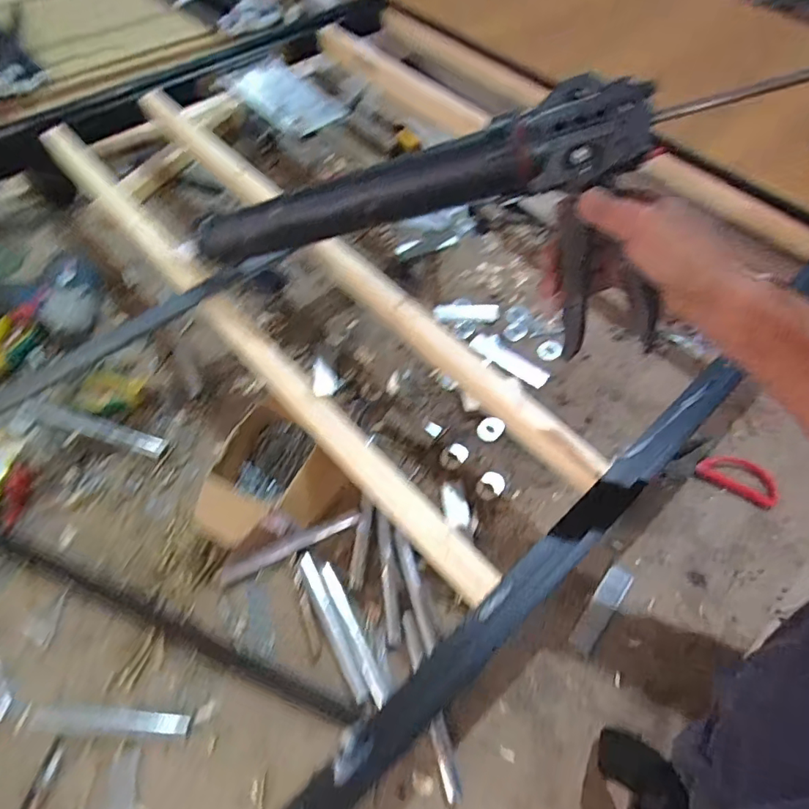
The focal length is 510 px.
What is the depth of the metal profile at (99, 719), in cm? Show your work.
Opposite edges: (27, 719), (191, 721)
Actual size ~ 15.3 cm
Size in pixels = sqrt((191 - 27)**2 + (721 - 719)**2) = 164 px
Distance from the camera = focal length * actual size / size in pixels = 510 * 15.3 / 164 = 47.6 cm
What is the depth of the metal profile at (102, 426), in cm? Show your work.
Opposite edges: (22, 405), (167, 451)
Actual size ~ 19.0 cm
Size in pixels = sqrt((167 - 22)**2 + (451 - 405)**2) = 152 px
Distance from the camera = focal length * actual size / size in pixels = 510 * 19.0 / 152 = 63.8 cm
